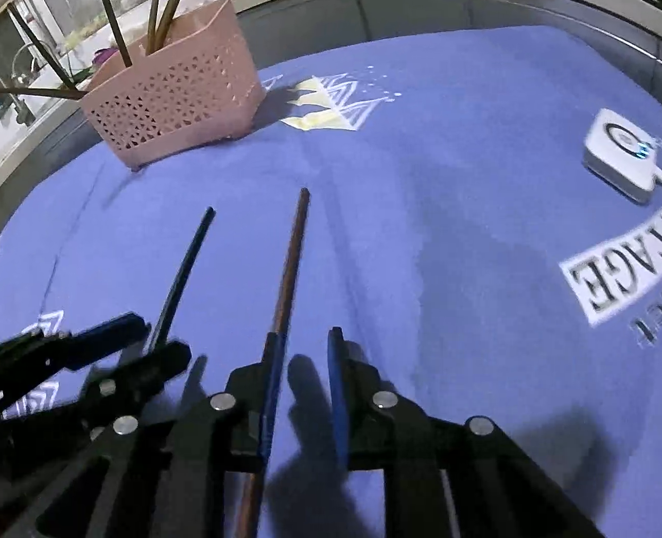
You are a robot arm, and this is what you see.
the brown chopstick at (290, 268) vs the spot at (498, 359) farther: The brown chopstick at (290, 268)
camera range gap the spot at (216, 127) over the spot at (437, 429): 6.7 inches
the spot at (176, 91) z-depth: 8.2 inches
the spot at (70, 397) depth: 5.5 inches
